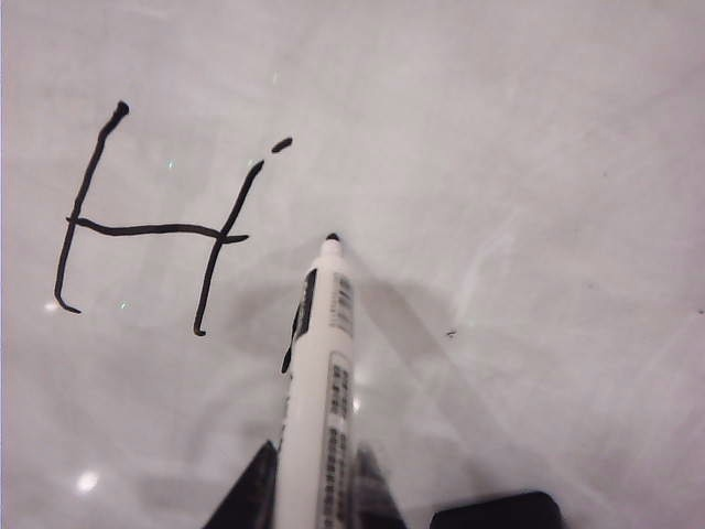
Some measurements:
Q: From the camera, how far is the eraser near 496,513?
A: 0.185m
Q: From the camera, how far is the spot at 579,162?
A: 0.148m
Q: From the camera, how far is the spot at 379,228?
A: 0.166m
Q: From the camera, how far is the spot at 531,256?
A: 0.159m
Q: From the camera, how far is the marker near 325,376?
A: 0.108m
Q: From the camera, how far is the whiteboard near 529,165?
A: 0.151m
